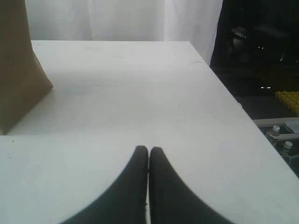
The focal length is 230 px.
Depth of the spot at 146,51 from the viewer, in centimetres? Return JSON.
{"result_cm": 66.5}

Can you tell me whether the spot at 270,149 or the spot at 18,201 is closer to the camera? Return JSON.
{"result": "spot at 18,201"}

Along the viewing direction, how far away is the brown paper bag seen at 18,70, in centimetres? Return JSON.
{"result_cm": 36.6}

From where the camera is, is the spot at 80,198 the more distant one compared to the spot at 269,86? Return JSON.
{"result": false}

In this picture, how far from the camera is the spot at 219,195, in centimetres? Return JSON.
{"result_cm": 28.0}

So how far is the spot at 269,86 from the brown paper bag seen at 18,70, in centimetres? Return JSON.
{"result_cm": 202.9}

